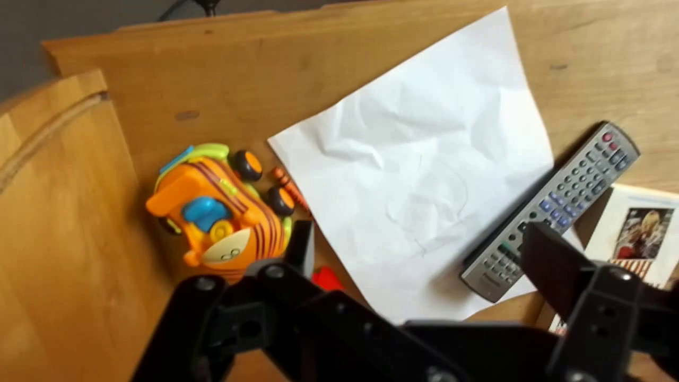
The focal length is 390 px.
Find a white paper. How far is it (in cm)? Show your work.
Pixel: (424, 159)
Edges: (333, 248), (544, 127)
Size in the image = √((544 - 333)² + (248 - 127)²) = 243 px
Real size ≈ 21.7 cm
Distance from the camera = focal length · real size / size in the image = 390 · 21.7 / 243 = 34.8 cm
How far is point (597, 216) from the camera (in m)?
0.371
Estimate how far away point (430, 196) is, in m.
0.357
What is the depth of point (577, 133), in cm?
34.7
